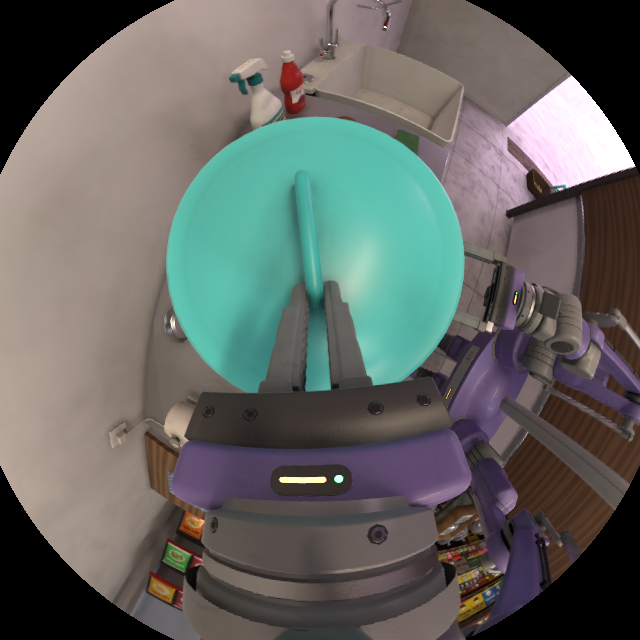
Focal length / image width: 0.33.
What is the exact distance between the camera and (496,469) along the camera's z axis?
27.7 cm

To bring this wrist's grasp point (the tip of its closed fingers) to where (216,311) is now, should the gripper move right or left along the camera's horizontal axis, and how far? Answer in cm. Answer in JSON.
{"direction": "left", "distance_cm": 9.2}

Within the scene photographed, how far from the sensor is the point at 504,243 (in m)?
1.243

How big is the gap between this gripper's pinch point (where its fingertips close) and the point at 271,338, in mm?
57

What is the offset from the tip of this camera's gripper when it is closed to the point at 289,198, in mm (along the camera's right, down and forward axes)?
(-23, -82, -7)

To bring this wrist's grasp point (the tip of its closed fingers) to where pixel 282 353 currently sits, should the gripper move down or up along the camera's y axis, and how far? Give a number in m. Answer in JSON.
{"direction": "down", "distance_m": 0.038}

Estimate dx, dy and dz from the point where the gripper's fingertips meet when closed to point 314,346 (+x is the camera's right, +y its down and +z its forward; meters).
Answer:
(-0.002, 0.045, 0.014)

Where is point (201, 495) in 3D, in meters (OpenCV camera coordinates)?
(-0.030, 0.044, 0.034)

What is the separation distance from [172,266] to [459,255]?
294 millimetres

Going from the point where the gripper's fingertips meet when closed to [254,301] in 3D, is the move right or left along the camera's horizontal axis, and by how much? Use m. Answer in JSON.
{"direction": "left", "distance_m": 0.053}

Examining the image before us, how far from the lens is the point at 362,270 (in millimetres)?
169

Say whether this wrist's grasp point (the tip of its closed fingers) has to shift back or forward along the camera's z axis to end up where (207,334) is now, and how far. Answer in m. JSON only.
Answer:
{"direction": "forward", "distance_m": 0.022}

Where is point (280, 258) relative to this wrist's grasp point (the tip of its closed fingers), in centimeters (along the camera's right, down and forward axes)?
(-3.0, -2.8, 0.1)

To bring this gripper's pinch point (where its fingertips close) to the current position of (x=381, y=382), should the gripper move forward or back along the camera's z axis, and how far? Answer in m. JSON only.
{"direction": "forward", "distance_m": 0.026}

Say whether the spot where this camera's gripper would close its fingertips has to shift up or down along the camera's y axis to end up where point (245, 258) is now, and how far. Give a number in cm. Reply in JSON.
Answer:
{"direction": "up", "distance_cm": 3.0}

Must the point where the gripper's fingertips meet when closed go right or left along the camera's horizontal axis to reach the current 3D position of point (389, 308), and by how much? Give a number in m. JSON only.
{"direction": "right", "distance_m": 0.063}

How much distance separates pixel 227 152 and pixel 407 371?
295 mm

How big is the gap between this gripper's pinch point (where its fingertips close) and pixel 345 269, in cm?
3.0

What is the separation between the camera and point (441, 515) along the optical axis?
88.0 cm

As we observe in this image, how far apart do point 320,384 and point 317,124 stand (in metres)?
0.271
